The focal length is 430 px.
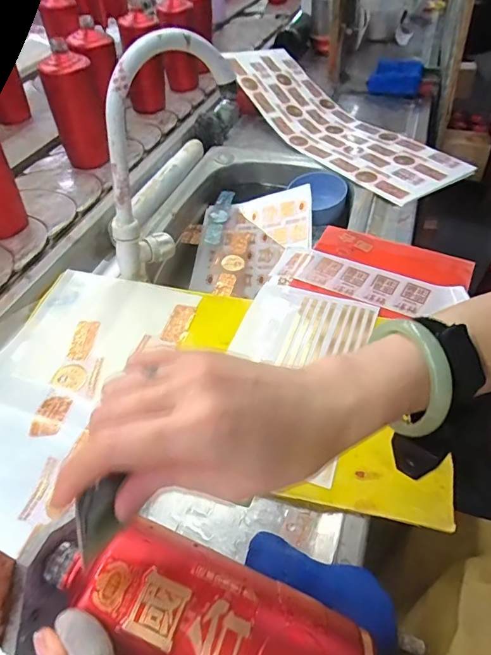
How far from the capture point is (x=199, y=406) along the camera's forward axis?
19.1 centimetres

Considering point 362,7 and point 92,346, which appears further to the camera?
point 362,7

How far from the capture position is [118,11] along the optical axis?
1.183 metres

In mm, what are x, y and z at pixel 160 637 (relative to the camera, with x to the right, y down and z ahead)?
(-44, 161, 225)

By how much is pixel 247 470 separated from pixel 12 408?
359 millimetres

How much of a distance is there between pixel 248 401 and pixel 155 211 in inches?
24.17

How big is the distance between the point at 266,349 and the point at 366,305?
14.8cm

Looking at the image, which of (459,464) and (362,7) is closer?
(459,464)

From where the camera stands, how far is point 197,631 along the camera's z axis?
0.227 m

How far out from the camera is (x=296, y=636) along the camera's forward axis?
24.3 cm

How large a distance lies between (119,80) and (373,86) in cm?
87.4

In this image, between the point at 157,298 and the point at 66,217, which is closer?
the point at 157,298

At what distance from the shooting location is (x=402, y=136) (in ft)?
2.977

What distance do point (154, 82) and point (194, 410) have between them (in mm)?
967

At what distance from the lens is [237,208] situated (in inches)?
33.18

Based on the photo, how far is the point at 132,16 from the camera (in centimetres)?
87.6

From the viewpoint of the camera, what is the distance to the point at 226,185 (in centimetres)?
88.4

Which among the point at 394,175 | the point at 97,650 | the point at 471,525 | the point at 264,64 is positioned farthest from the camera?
the point at 264,64

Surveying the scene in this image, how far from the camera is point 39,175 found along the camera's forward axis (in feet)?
2.602

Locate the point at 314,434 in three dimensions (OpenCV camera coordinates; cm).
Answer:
(3.5, 5.3, 21.6)

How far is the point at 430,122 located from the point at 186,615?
1.114 meters

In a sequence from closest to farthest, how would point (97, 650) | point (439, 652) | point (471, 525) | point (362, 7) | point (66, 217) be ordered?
point (97, 650), point (439, 652), point (471, 525), point (66, 217), point (362, 7)

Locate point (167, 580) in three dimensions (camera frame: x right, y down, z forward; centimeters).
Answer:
(-4.3, 14.0, 23.9)
